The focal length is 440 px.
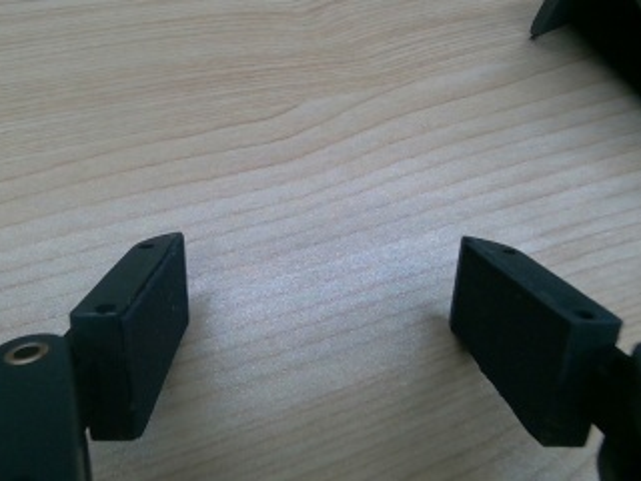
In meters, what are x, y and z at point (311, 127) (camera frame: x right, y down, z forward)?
(-0.003, -0.037, 0.141)

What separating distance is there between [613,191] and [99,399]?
0.149m

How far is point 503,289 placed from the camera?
0.262 ft

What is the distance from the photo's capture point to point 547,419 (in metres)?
0.070

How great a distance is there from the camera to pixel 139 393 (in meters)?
0.066

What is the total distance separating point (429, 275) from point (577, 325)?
0.177ft

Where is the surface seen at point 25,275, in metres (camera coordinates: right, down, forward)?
(-0.078, 0.009, 0.107)

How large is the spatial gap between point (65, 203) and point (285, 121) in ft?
0.235

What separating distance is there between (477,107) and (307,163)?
0.209 feet

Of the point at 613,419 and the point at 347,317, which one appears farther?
the point at 347,317

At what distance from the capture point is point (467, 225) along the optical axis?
0.421 feet

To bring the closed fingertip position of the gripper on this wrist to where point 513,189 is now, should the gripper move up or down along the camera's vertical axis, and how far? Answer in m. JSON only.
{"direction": "up", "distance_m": 0.023}

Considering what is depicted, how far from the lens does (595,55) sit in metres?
0.171

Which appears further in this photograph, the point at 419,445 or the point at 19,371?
the point at 419,445

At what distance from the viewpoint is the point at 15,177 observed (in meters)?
0.121

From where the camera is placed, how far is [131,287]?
0.224 feet

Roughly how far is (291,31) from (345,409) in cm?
13.5

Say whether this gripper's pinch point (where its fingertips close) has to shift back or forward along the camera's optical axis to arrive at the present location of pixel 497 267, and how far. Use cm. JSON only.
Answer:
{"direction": "back", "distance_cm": 3.3}

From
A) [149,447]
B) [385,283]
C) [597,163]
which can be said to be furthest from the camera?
[597,163]

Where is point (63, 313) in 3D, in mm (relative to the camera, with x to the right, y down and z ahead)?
(-65, 18, 103)

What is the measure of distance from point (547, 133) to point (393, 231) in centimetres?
6.7

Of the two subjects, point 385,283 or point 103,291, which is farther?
point 385,283

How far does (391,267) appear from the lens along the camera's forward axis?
11.9cm

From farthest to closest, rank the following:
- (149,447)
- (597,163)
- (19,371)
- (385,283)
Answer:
(597,163) > (385,283) > (149,447) > (19,371)

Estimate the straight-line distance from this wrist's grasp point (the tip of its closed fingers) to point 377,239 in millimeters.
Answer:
21

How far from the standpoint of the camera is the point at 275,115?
142 mm

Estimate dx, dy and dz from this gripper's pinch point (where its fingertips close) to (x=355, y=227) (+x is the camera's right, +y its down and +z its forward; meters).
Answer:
(0.011, -0.011, 0.010)
